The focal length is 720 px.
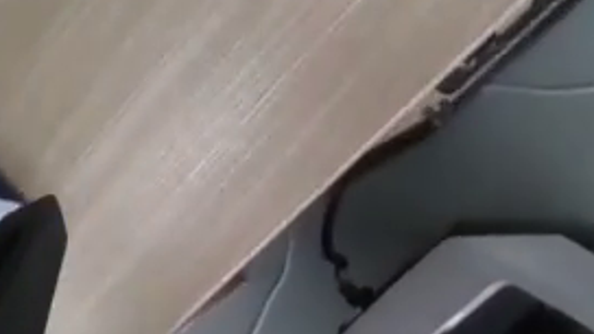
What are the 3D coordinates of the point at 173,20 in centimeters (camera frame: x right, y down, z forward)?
(-8.1, -9.5, 47.6)

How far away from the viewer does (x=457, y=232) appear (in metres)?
1.165

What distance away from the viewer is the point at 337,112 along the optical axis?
0.442 meters

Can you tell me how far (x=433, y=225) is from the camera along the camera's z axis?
1176mm

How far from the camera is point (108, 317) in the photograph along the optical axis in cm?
52.9

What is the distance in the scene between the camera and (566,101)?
111.3cm

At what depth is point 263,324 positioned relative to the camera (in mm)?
1279

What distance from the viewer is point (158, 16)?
480mm

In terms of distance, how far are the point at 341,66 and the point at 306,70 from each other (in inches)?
0.89

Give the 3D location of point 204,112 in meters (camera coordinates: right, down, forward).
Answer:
(-0.062, -0.036, 0.475)

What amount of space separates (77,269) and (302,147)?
210 mm

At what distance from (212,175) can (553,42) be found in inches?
31.00

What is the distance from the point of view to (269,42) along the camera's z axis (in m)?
0.452

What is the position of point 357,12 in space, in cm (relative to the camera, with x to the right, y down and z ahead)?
(3.5, -9.0, 43.0)

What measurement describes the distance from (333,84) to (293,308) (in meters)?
0.867

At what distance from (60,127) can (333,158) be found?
0.212 meters

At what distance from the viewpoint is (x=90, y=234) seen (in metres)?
0.524

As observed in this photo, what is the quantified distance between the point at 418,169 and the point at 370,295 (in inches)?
9.10
